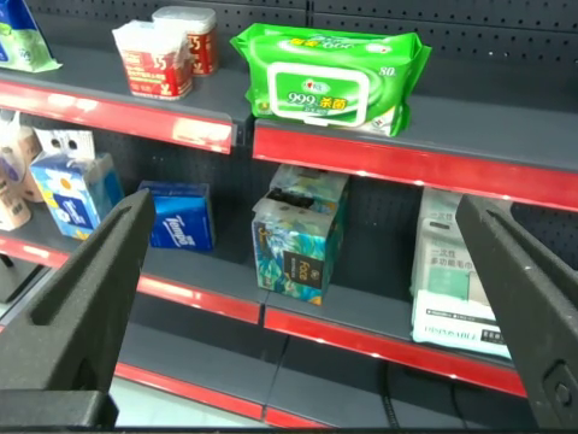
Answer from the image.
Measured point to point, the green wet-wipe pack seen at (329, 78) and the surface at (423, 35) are 307 millimetres apart.
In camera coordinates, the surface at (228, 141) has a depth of 496 millimetres.
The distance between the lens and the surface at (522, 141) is 470 millimetres.
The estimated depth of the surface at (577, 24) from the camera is 586 millimetres.
